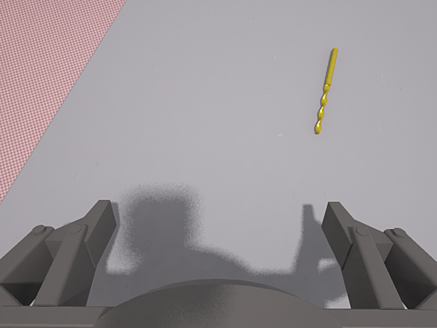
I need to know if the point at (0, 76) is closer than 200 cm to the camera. yes
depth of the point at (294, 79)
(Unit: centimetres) ~17.3 cm
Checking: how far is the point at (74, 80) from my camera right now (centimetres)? ~116.9 cm
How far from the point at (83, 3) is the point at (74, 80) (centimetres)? ~41.0 cm
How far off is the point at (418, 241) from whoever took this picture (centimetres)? ~15.4 cm
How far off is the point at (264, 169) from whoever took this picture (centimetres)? ~15.9 cm
